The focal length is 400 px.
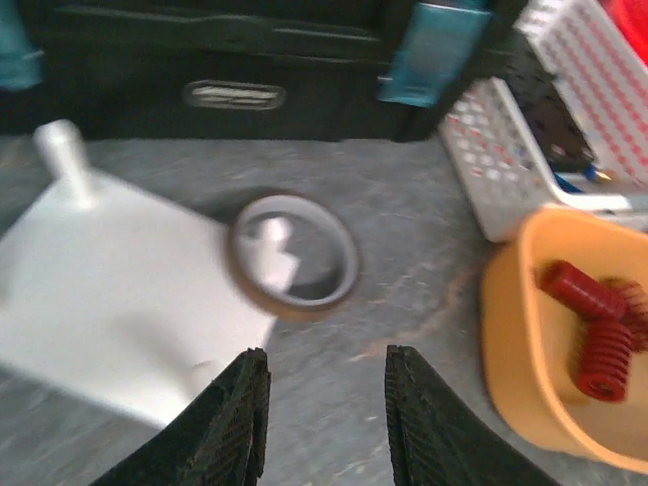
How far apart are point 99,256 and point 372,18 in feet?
0.710

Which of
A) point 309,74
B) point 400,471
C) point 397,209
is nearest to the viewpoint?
point 400,471

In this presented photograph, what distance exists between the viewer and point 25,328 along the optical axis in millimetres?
205

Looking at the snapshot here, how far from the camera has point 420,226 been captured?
0.329 metres

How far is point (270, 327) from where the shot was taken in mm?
255

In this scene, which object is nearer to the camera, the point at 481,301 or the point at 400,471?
the point at 400,471

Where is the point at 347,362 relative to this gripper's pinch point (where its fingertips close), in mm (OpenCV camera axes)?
(11, 42, 162)

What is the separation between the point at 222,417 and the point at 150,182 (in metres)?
0.253

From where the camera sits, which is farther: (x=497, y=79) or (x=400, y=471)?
(x=497, y=79)

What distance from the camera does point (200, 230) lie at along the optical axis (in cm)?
25.7

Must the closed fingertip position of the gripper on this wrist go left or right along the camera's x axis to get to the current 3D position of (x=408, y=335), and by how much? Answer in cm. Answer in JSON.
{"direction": "right", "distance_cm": 5.4}

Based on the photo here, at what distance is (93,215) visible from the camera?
0.798ft

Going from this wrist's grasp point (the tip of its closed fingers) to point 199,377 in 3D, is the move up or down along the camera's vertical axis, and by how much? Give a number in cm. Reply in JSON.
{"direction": "down", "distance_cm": 3.7}

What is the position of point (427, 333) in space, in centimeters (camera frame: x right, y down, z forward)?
(7.0, 6.2, 28.3)

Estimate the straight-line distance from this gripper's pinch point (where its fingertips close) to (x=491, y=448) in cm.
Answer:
4.6

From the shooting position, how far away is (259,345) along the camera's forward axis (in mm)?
233

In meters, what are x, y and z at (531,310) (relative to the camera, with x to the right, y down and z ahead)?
(0.120, 0.037, 0.234)

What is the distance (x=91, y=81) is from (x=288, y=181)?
0.472ft

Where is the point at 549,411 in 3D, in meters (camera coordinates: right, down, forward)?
(0.124, 0.093, 0.221)

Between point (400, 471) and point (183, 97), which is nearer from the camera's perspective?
point (400, 471)

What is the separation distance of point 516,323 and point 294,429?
15.1 cm

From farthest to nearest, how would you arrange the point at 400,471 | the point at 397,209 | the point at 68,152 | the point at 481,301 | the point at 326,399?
the point at 397,209 → the point at 481,301 → the point at 326,399 → the point at 68,152 → the point at 400,471

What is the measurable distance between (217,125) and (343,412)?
0.221 m

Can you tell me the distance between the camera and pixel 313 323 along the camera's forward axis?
0.264 meters

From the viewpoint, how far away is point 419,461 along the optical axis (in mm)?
73

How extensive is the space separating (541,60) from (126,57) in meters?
0.479

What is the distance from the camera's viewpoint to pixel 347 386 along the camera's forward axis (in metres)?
0.250
